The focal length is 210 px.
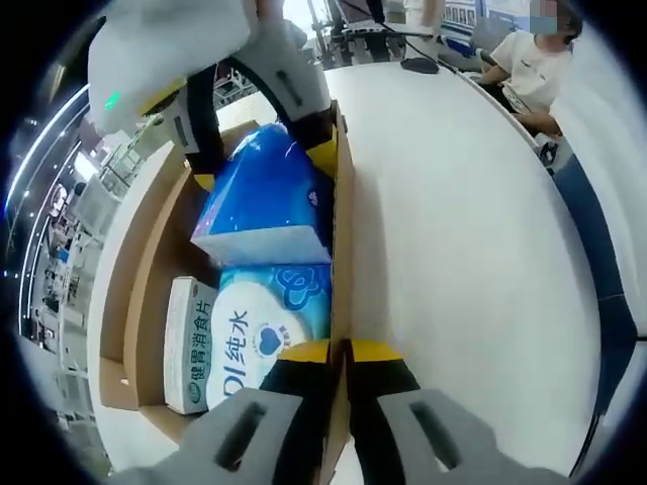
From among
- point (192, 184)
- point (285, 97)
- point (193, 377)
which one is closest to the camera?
point (285, 97)

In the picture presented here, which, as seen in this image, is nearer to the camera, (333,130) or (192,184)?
(333,130)

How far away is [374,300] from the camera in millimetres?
170

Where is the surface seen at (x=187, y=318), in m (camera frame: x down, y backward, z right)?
(0.055, -0.132, -0.114)

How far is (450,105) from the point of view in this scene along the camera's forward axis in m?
0.27

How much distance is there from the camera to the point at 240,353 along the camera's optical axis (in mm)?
111

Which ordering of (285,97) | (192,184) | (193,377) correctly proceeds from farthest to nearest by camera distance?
(192,184) > (193,377) > (285,97)

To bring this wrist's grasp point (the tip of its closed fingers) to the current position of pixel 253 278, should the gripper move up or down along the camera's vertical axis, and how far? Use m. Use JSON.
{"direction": "up", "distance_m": 0.030}

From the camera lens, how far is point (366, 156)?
245 millimetres

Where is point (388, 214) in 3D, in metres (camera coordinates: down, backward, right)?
(-0.033, -0.201, 0.053)

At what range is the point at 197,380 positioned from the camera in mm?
123

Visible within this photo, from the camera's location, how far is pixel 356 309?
0.17 m

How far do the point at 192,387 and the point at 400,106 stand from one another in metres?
0.45

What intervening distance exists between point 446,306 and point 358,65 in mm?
633

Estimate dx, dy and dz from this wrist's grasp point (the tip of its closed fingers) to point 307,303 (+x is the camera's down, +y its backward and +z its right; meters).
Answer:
(-0.017, -0.002, -0.013)

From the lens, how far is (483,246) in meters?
0.16

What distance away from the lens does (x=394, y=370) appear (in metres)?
0.07

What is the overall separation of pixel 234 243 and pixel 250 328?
2.19 inches

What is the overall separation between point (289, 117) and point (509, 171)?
0.848ft

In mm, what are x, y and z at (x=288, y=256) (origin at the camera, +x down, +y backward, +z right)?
(5, -138, -30)

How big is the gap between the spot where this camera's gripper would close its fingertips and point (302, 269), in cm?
4.4

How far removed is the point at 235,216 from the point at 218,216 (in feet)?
0.05

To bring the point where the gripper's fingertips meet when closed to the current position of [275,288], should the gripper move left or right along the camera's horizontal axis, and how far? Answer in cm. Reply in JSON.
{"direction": "left", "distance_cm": 3.6}

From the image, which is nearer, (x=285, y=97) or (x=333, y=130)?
(x=285, y=97)

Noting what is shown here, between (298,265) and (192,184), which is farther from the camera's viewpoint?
(192,184)

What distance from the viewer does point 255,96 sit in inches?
19.18

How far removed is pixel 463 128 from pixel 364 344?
12.40 inches
